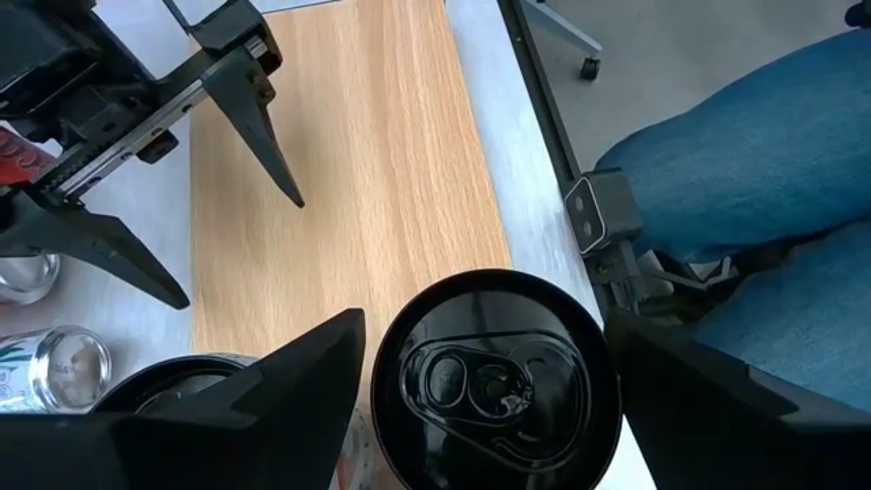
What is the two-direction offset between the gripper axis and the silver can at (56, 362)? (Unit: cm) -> 23.1 cm to the left, 9.1 cm down.
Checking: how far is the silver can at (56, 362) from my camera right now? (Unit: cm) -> 25.0 cm.
